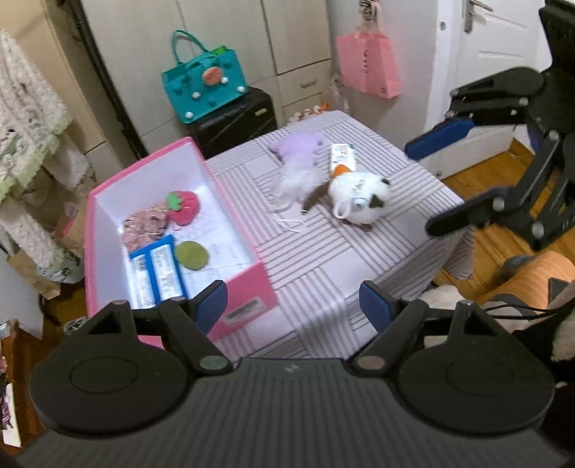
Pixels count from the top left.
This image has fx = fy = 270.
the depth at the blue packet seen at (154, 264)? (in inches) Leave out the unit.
14.1
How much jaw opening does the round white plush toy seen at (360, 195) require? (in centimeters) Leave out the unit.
8.1
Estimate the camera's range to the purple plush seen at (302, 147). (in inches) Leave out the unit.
18.6
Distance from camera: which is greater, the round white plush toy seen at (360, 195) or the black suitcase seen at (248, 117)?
black suitcase
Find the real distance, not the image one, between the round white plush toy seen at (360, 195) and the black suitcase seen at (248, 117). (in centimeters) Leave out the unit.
80.4
